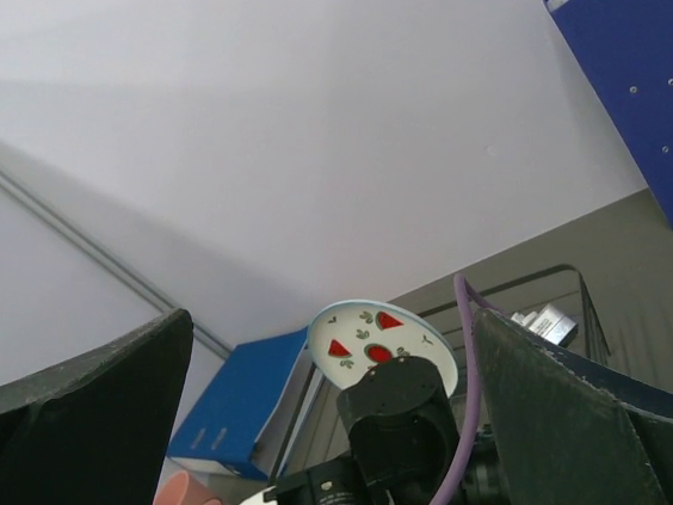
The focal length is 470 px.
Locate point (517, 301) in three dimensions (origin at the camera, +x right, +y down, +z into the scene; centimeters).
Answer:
(26.0, 7.1, 66.7)

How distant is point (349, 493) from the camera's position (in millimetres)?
318

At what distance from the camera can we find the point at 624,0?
0.430m

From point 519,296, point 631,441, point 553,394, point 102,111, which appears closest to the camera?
point 631,441

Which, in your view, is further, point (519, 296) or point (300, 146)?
point (300, 146)

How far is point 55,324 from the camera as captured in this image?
0.903m

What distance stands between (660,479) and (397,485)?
268 mm

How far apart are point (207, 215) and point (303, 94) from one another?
1.067 ft

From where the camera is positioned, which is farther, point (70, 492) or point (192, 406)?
point (192, 406)

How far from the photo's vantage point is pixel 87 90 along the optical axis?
77.8 centimetres

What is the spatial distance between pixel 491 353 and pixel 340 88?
0.601 meters

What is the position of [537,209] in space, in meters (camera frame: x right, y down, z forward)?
(0.309, -0.066, 0.712)

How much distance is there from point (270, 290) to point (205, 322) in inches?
9.05

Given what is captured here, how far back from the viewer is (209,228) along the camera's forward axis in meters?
0.912

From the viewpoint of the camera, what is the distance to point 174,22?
0.668 m

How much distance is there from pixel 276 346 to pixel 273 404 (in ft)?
0.576

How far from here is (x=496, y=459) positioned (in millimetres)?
302

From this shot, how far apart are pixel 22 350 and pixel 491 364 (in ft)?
3.131

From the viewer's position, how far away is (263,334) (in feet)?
3.564

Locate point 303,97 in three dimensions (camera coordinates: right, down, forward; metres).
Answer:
(-0.048, -0.229, 0.692)

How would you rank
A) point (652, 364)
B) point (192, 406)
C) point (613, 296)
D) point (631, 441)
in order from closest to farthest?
1. point (631, 441)
2. point (652, 364)
3. point (613, 296)
4. point (192, 406)

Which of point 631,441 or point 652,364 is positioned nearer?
point 631,441

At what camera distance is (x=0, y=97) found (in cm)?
83.3
